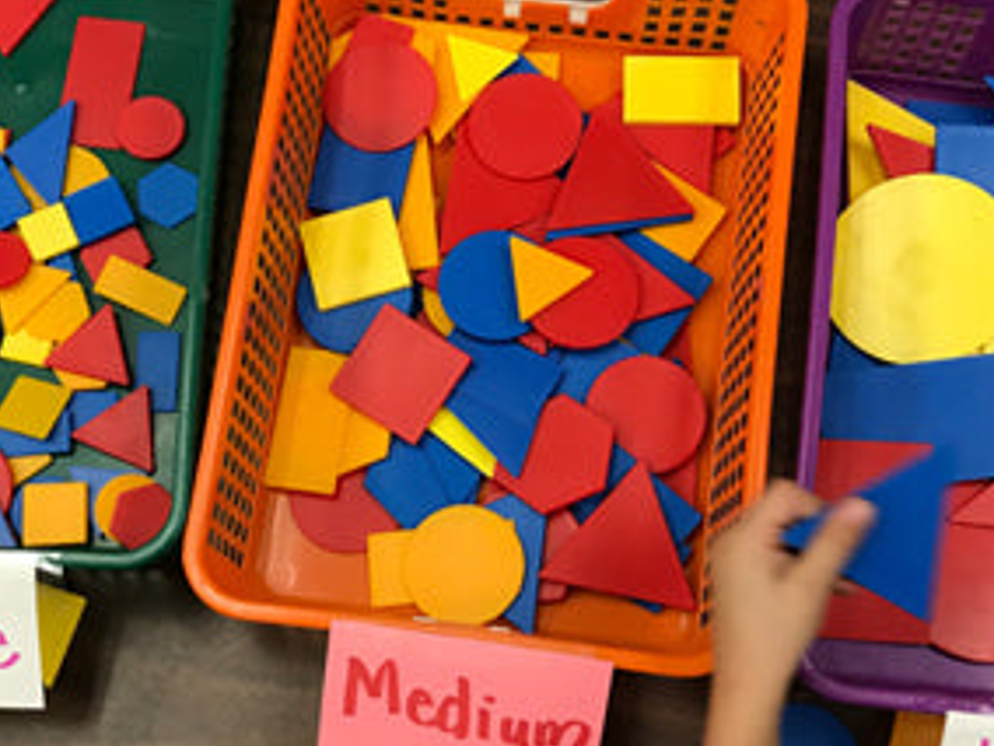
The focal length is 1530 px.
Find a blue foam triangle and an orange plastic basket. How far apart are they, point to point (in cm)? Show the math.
Blue foam triangle: at (897, 534), depth: about 53.1 cm
Orange plastic basket: at (586, 29), depth: about 67.7 cm
Offset across the image: about 23.9 cm
Depth offset = 67.7 - 53.1 = 14.6 cm
Total distance = sqrt(offset across the image^2 + depth offset^2) = sqrt(23.9^2 + 14.6^2) = 28.0 cm
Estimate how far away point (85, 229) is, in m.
0.664
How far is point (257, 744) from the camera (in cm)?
62.1
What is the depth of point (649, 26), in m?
0.667
